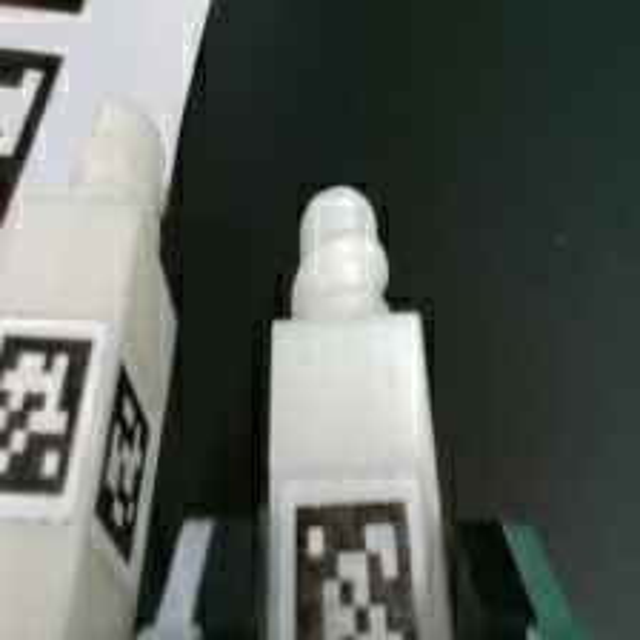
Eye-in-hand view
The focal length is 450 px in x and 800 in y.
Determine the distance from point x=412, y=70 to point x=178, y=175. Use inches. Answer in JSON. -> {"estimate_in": 3}
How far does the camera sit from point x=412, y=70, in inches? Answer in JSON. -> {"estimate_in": 7}
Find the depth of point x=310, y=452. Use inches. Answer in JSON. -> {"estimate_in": 3}
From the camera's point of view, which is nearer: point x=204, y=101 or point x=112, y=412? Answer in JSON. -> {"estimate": "point x=112, y=412"}
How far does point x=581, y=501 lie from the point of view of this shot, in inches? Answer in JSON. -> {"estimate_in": 5}
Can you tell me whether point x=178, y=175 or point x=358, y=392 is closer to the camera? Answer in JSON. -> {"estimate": "point x=358, y=392"}
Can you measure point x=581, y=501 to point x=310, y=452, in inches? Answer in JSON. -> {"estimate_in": 3}
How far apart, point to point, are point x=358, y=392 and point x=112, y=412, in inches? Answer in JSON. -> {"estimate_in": 2}
